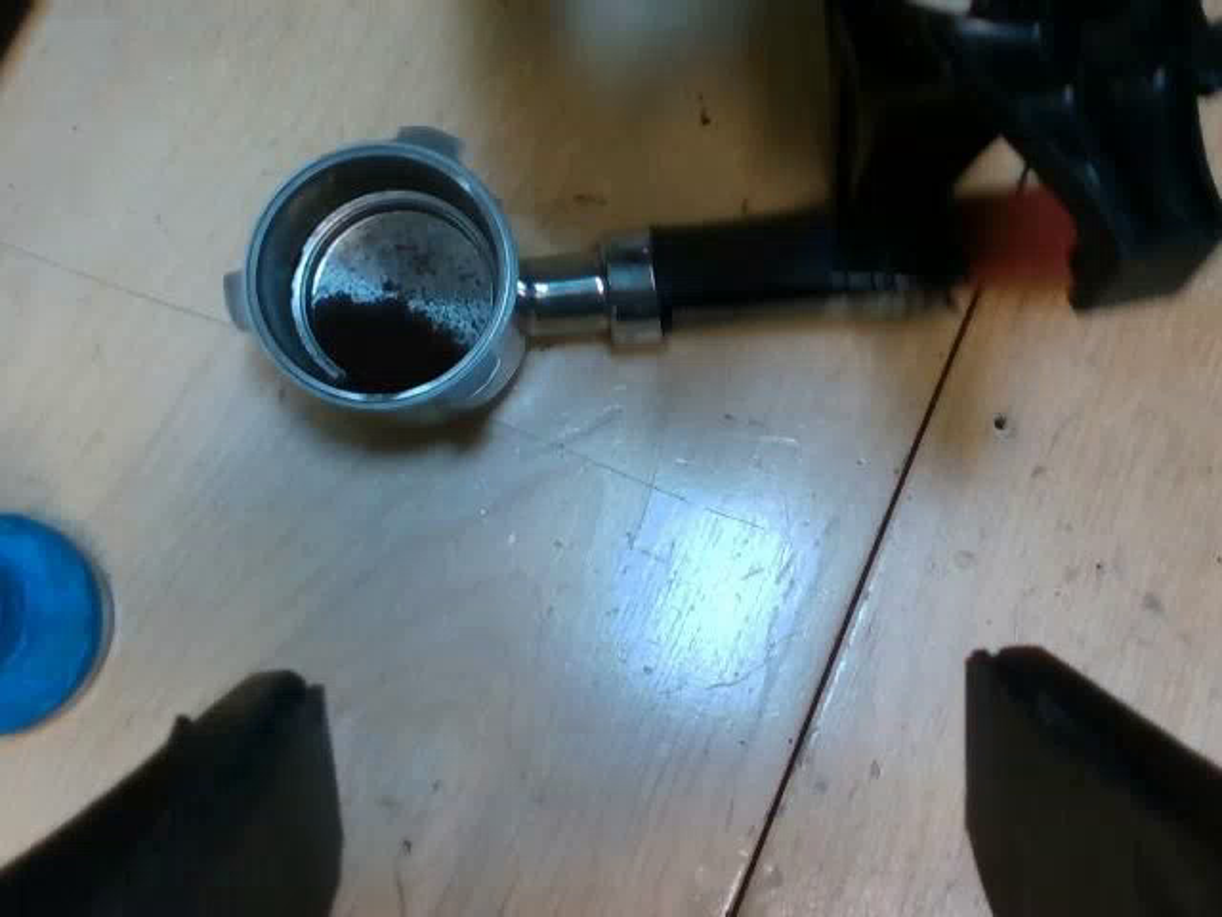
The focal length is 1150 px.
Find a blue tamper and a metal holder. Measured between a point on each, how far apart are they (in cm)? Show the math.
Blue tamper: pixel (39, 621), depth ≈ 25.4 cm
Metal holder: pixel (382, 287), depth ≈ 27.4 cm
Gap in the image plane ≈ 10.4 cm
Depth gap = 27.4 − 25.4 = 2.0 cm
Distance = √(gap in the image plane² + depth gap²) = √(10.4² + 2.0²) = 10.6 cm
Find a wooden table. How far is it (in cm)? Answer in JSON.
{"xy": [726, 574], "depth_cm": 27.7}
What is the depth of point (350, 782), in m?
0.27
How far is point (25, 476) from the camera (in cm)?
27.9
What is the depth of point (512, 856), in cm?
26.3
